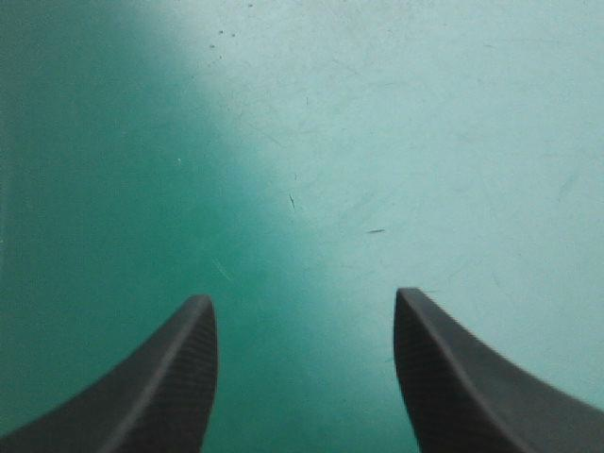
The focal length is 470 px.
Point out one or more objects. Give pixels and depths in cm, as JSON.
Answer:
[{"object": "teal-green bench cover", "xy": [426, 141], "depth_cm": 25.8}]

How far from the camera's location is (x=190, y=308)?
0.351 feet

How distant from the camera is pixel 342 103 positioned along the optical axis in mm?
278

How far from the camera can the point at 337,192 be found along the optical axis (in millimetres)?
254

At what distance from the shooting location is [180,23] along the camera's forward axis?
1.086 feet

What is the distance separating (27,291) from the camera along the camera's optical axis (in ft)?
0.873

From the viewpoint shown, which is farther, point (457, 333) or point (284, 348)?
point (284, 348)

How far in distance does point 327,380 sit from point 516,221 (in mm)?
120

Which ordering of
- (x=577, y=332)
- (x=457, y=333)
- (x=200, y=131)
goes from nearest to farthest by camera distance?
(x=457, y=333) → (x=577, y=332) → (x=200, y=131)

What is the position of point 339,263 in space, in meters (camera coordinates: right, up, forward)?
(0.021, -0.031, 0.237)

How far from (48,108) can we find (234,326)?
0.207m

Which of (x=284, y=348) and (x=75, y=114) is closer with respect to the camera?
(x=284, y=348)

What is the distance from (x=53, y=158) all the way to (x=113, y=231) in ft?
0.245

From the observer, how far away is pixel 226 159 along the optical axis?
0.278m

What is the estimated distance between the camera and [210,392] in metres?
0.112

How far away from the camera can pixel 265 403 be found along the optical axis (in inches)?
8.56

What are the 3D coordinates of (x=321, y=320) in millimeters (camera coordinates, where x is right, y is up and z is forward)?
(11, -57, 228)

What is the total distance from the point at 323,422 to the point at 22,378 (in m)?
0.159
